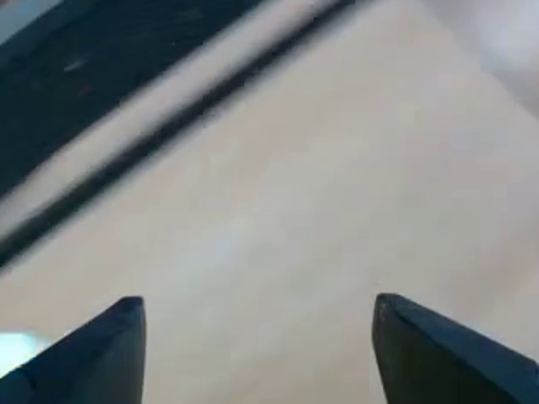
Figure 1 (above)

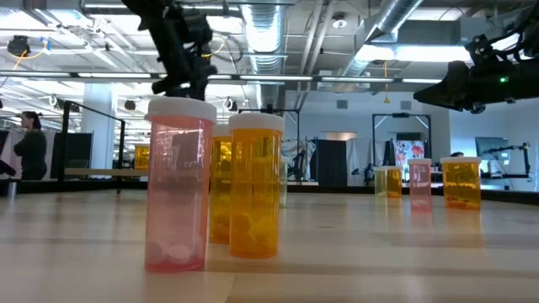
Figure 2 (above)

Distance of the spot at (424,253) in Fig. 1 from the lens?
253 millimetres
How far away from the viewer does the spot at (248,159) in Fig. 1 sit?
256 millimetres
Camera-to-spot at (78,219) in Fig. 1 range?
243 millimetres
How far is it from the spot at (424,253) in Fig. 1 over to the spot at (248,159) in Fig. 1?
87 millimetres
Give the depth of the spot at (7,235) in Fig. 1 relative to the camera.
275 millimetres
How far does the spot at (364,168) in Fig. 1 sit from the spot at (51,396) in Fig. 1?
212 millimetres
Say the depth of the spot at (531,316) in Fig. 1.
250 millimetres
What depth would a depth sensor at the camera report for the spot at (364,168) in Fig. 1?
260 millimetres
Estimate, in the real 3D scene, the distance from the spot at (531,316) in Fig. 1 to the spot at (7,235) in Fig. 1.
249 millimetres
